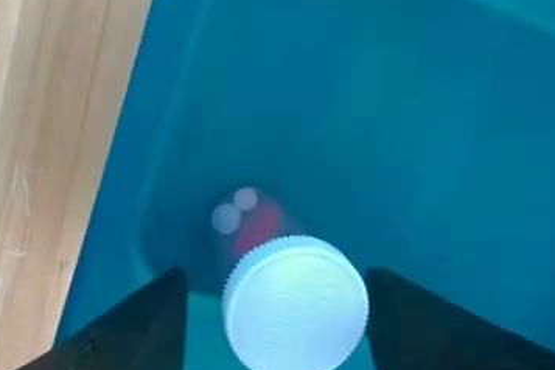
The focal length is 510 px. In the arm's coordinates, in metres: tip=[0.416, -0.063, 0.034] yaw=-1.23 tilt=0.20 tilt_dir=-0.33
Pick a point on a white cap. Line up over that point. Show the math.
White cap: at (294, 293)
Spot straight below the gripper: (280, 286)
Error right in the image ≈ -0.003 m
Error up in the image ≈ 0.006 m
Image right, in the arm's axes = (cos(yaw), sin(yaw)) = (cos(-1.23), sin(-1.23)) = (0.334, -0.942)
Image up, in the arm's axes = (-sin(yaw), cos(yaw)) = (0.942, 0.334)
Move = error right × image right + error up × image up = -0.003 × (0.334, -0.942) + 0.006 × (0.942, 0.334) = (0.005, 0.005) m
Target = tip + move = (0.416, -0.063) + (0.005, 0.005) = (0.421, -0.058) m
Distance to move = √(0.005² + 0.005²) = 0.007 m
Lined up before the move (within 0.02 m)? 0.007 < 0.02, so yes
